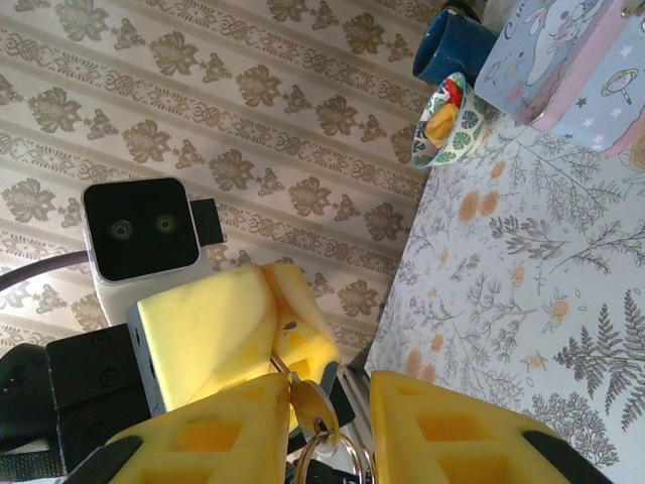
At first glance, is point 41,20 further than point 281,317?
Yes

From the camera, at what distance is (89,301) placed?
61.7cm

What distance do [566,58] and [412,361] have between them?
13.87 inches

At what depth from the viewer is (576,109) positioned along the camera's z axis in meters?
0.265

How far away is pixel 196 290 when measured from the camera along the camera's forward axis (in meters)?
0.097

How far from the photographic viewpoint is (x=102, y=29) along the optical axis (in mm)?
580

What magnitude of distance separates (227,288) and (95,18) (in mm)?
672

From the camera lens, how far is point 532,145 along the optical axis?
0.384 m

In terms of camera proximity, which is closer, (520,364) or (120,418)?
(120,418)

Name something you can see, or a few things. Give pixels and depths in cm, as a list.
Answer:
- brass key [314,408]: 11.0 cm

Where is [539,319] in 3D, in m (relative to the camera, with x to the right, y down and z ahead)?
(0.170, 0.061, 0.310)

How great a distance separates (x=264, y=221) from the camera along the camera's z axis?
653mm

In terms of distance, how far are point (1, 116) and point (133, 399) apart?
25.19 inches

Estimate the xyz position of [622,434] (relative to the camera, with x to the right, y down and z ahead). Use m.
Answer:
(0.172, 0.111, 0.226)

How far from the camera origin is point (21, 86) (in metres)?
0.570

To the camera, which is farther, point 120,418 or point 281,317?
point 120,418

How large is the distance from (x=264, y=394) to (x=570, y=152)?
0.351m

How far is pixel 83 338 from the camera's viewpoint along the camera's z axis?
0.140 meters
